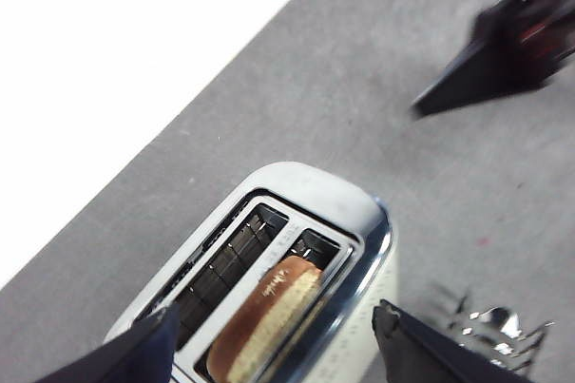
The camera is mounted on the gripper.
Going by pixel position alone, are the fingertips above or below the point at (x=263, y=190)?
below
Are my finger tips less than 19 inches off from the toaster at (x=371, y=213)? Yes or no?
yes
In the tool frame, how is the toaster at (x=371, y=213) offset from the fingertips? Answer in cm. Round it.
7 centimeters right, 4 centimeters down, 23 centimeters forward
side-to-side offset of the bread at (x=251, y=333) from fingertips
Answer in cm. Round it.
2 centimeters left
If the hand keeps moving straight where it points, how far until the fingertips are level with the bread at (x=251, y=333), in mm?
162 millimeters
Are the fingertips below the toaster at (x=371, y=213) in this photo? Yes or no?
yes
